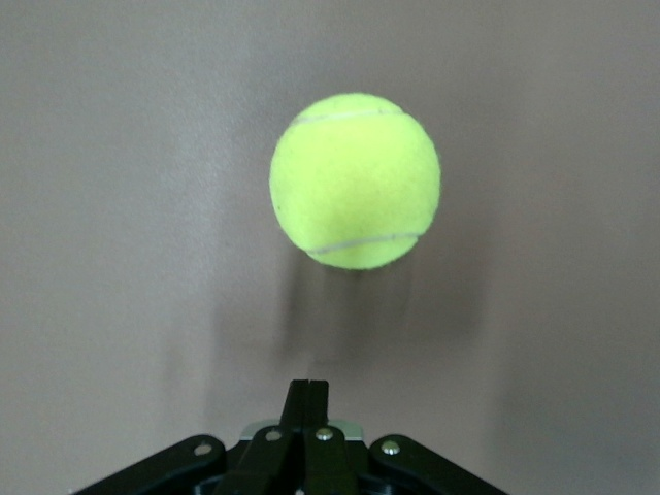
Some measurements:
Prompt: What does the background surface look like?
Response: Plain, smooth grey surface

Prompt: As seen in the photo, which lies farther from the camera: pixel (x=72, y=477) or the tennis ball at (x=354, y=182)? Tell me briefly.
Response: Pixel (x=72, y=477).

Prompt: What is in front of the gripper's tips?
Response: A yellow-green tennis ball is just beyond the gripper's closed tips.

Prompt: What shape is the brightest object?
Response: Round, like a sphere

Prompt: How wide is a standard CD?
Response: A standard CD is 12 centimetres across.

